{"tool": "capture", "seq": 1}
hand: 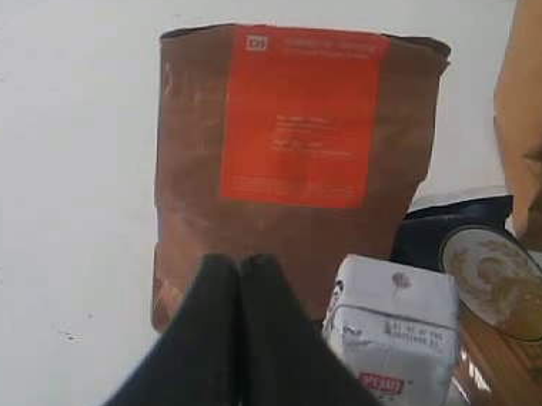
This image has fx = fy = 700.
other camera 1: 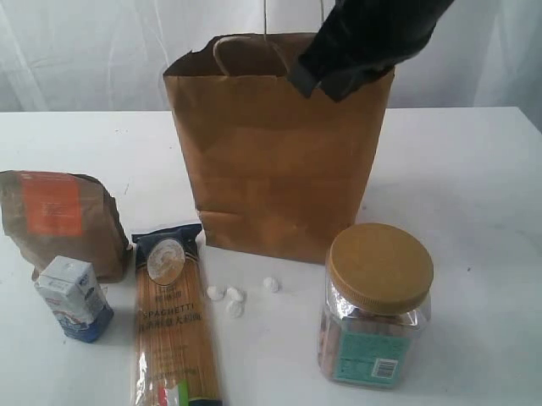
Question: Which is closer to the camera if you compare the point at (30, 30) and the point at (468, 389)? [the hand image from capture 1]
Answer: the point at (468, 389)

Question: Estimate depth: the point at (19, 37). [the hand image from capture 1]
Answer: 23.8 inches

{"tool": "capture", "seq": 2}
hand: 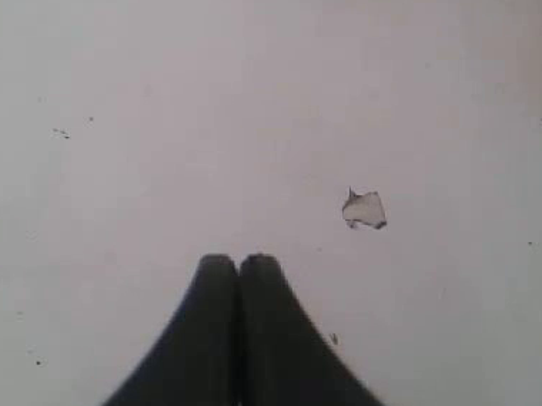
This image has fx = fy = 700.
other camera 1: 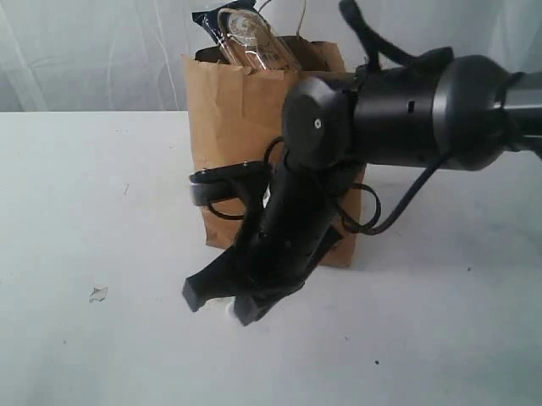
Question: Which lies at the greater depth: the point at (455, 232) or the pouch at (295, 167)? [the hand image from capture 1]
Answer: the point at (455, 232)

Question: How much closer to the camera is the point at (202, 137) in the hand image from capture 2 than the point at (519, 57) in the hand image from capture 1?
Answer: 3.7 inches

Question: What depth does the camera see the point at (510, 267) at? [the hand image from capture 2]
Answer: 12.7 inches

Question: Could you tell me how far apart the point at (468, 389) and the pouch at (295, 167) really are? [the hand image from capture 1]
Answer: 5.5 inches

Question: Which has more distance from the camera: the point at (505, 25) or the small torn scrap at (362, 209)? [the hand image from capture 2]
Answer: the point at (505, 25)

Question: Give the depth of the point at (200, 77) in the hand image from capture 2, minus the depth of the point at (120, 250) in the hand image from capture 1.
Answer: -2.3 inches

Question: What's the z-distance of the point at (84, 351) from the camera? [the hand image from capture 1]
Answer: 14.3 inches

